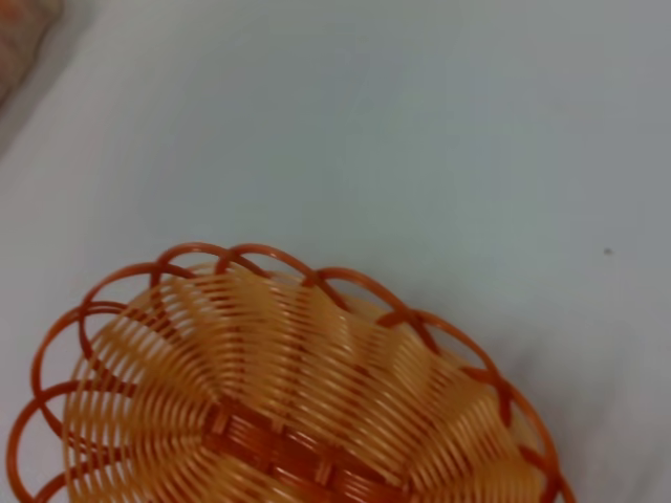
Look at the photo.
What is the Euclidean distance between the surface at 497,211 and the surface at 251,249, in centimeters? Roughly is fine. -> 10 cm
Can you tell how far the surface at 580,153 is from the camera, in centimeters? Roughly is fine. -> 23 cm
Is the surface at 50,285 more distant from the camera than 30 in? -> no
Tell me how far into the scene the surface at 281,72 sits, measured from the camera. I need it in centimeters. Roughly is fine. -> 27 cm
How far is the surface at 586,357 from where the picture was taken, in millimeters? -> 210 mm
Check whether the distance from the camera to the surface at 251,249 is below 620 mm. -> yes
